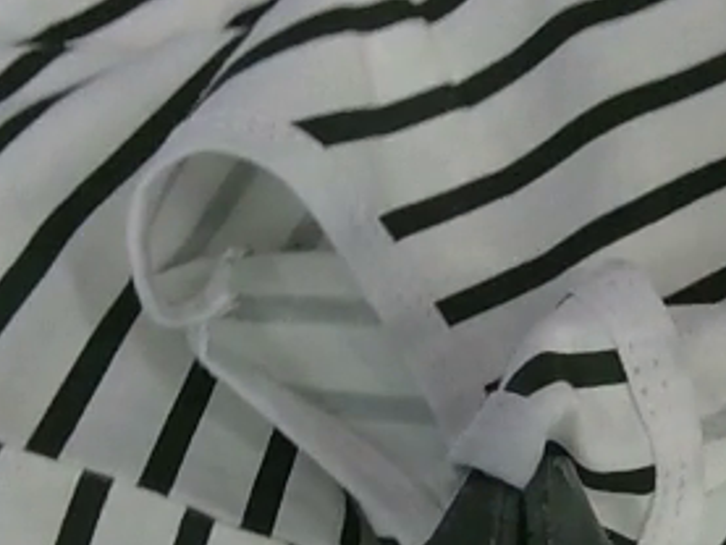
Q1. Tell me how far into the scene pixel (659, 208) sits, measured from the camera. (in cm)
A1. 19.5 cm

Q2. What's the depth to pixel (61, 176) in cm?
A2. 18.8 cm

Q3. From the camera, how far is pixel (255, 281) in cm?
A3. 18.8 cm

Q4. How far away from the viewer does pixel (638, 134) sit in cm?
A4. 19.5 cm

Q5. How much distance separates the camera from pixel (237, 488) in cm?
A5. 17.8 cm

